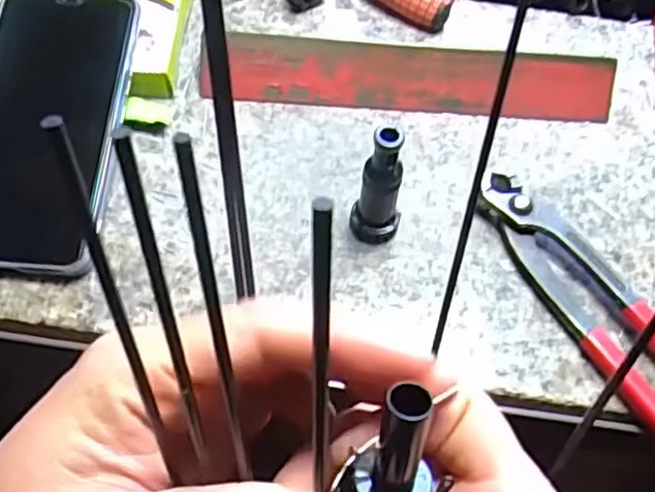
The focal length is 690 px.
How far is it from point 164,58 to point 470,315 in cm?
21.4

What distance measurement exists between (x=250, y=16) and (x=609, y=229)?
246mm

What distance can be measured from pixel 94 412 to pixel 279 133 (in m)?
0.243

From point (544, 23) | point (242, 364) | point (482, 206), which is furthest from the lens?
point (544, 23)

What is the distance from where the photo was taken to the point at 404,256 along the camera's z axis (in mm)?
347

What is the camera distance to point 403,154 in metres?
0.378

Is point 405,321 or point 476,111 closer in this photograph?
point 405,321

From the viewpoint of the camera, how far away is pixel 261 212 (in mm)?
354

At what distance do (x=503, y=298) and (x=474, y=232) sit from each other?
0.124 ft

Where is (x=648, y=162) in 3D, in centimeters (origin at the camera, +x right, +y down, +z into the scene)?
(17.9, -4.6, 38.6)

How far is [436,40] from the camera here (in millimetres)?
430

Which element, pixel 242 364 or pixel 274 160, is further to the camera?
pixel 274 160

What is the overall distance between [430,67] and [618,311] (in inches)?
6.44

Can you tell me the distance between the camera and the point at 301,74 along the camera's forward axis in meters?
0.386

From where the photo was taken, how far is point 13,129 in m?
0.343

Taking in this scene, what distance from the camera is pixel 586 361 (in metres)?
0.321

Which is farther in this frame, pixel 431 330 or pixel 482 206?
pixel 482 206

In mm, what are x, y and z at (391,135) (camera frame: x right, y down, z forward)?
(27, -48, 299)

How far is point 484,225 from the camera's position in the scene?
35.6 centimetres

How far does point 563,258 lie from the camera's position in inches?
13.76

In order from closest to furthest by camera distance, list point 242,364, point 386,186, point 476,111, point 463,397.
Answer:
1. point 242,364
2. point 463,397
3. point 386,186
4. point 476,111

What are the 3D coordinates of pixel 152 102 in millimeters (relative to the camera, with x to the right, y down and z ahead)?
(-96, -78, 379)

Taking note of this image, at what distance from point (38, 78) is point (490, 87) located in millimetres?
243
